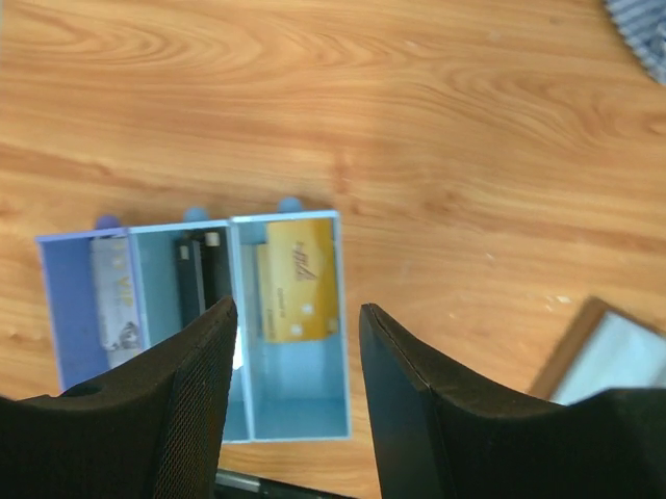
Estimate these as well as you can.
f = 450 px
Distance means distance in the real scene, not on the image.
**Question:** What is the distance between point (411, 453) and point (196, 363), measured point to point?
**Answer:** 1.8 in

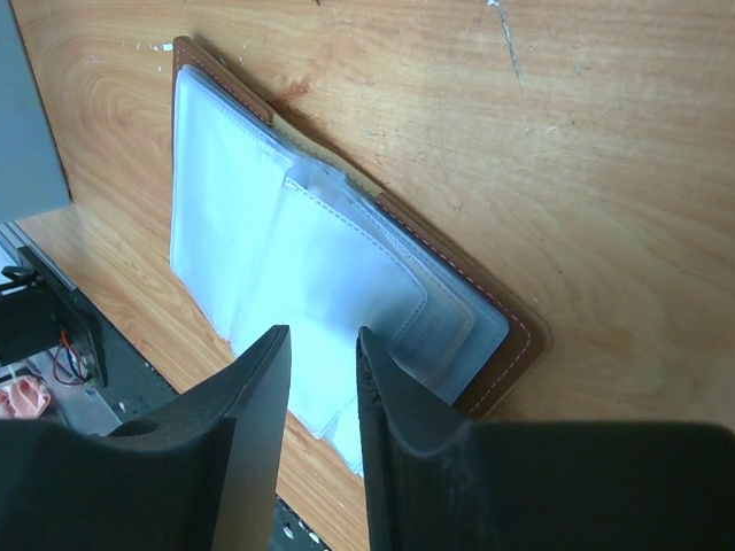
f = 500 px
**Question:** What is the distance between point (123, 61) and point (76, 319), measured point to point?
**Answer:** 10.8 in

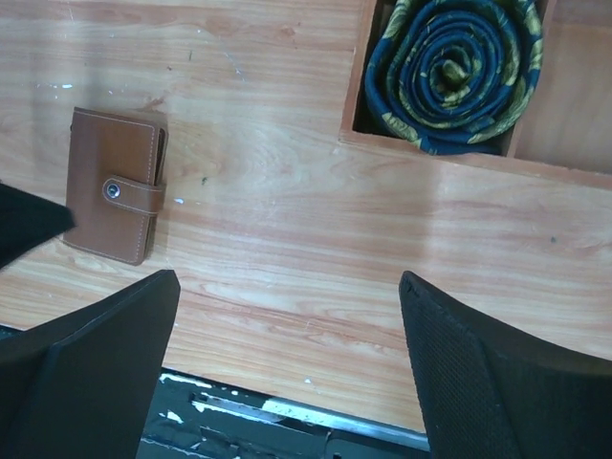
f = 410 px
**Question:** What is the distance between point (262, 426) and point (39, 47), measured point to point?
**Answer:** 13.4 in

